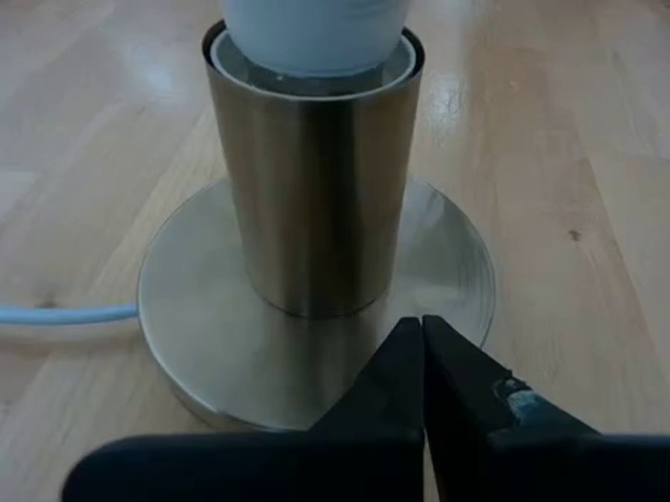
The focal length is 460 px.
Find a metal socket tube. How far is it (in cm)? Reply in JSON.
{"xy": [314, 134], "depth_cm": 8.5}
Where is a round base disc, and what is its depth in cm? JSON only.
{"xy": [260, 366], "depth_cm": 11.5}
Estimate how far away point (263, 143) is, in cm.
8.8
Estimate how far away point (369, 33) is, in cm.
7.9
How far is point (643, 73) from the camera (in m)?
0.265
